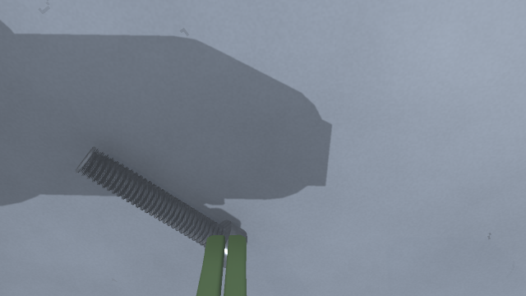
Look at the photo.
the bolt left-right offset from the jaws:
Left: 0.019 m
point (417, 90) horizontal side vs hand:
Right
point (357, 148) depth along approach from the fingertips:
0.011 m
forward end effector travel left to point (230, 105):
0.012 m
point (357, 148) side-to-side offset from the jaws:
Right: 0.034 m
